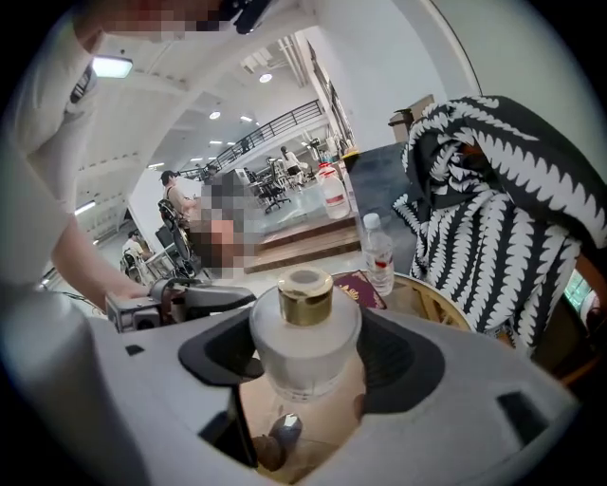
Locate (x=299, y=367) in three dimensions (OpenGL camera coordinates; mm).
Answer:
(-3, -64, -59)

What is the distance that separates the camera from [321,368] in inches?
2.40

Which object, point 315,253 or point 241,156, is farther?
point 241,156

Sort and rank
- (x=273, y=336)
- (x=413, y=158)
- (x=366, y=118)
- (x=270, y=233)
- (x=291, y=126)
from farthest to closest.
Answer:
(x=291, y=126)
(x=270, y=233)
(x=366, y=118)
(x=413, y=158)
(x=273, y=336)

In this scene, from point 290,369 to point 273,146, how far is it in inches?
286.58

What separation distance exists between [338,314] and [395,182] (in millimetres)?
653

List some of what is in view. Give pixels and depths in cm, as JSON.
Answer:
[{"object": "container", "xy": [304, 346], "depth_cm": 6.1}, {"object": "gold cap", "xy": [304, 292], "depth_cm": 6.2}]

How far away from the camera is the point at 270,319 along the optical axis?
0.070 metres

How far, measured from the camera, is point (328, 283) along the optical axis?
0.220ft

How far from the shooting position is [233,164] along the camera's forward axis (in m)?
5.831

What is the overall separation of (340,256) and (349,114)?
238.5 cm

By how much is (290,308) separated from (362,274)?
1.274 ft

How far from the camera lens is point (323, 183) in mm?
1567

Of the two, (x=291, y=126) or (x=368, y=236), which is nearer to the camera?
(x=368, y=236)

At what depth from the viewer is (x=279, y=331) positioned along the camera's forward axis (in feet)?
0.217

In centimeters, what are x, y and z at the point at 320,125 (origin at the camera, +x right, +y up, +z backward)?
(67.4, 503.7, -514.5)

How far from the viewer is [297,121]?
5249mm

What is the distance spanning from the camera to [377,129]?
3.925 feet
